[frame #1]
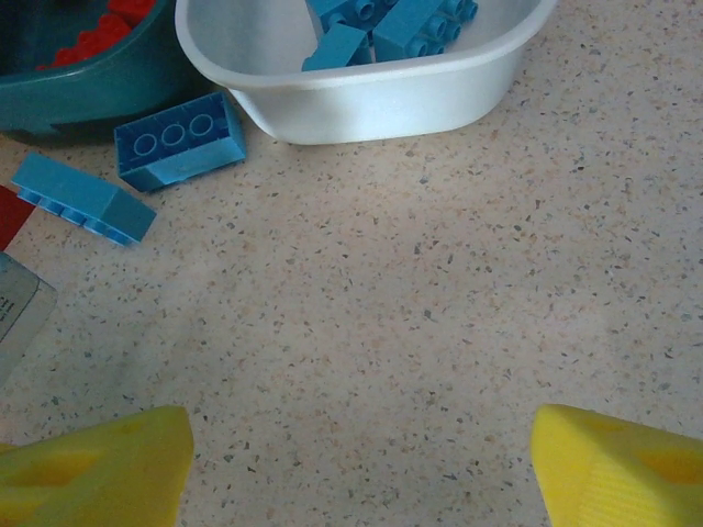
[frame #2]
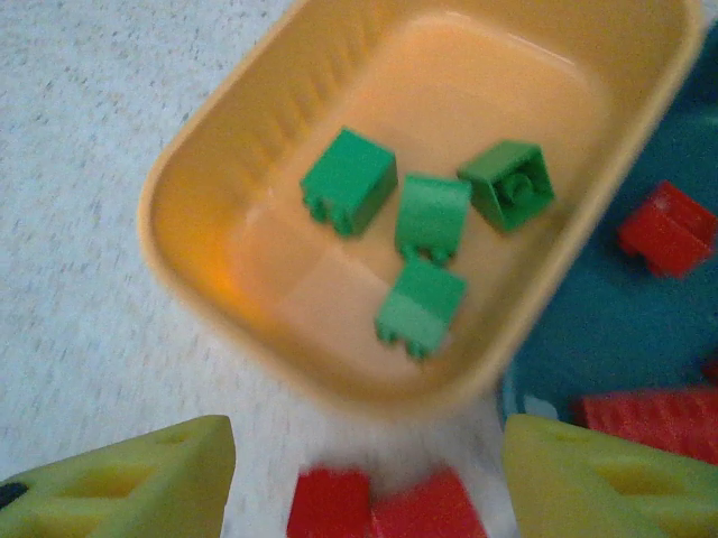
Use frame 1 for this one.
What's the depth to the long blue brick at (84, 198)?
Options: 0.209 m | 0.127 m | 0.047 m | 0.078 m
0.209 m
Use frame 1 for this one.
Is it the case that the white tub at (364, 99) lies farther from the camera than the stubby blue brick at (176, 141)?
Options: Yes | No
No
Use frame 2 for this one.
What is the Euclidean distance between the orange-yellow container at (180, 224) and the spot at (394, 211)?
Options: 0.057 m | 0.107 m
0.107 m
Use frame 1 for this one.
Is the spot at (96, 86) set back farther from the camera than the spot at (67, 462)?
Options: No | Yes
Yes
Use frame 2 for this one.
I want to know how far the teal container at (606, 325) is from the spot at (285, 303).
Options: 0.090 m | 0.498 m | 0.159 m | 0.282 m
0.159 m
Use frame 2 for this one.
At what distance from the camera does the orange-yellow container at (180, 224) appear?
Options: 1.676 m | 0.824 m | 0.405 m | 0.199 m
0.199 m
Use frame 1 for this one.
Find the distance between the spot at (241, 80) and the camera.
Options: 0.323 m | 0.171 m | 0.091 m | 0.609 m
0.171 m
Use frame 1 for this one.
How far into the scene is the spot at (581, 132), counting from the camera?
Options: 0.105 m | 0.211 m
0.211 m
